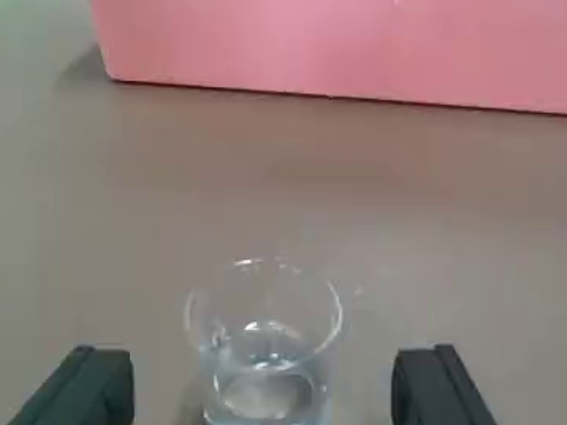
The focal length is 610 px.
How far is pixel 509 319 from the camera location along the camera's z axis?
8.48 inches

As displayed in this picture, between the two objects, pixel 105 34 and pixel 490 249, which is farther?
pixel 105 34

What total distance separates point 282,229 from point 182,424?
0.097 metres

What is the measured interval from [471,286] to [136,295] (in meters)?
0.123

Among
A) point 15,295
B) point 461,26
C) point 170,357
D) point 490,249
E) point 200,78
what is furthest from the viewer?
point 200,78

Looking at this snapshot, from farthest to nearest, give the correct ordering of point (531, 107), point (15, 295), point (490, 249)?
point (531, 107) > point (490, 249) > point (15, 295)

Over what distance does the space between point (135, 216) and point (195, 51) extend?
132mm

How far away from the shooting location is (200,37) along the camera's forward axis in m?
0.350

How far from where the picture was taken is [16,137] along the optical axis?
0.323 metres

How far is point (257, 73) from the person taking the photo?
359mm

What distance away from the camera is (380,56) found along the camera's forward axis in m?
0.339

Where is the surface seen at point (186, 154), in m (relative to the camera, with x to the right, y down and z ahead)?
(-0.049, -0.029, 0.309)

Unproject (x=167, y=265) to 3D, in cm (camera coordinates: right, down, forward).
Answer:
(-4.5, 2.0, 24.0)

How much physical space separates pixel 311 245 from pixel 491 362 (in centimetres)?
8.3

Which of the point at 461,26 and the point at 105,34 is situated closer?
the point at 461,26

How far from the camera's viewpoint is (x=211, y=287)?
0.229 metres

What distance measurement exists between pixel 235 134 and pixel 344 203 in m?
0.084

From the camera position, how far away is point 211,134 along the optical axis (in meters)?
0.327

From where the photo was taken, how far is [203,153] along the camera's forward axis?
311mm

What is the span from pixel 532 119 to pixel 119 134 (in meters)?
0.230

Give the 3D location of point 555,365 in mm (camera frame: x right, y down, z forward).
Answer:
(88, 50, 199)

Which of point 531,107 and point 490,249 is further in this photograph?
point 531,107

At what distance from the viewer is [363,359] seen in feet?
0.662
